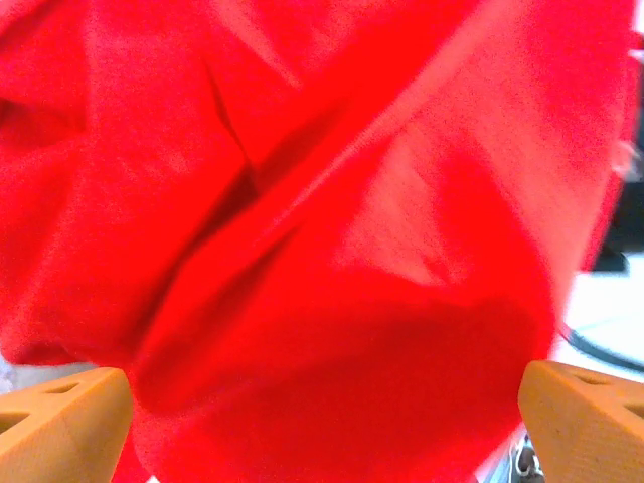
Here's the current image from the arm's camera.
Tell me the end-effector-frame translation to the red cloth at (312, 215). Measure in metres. Go 0.002 m left, 0.036 m up and 0.016 m forward.
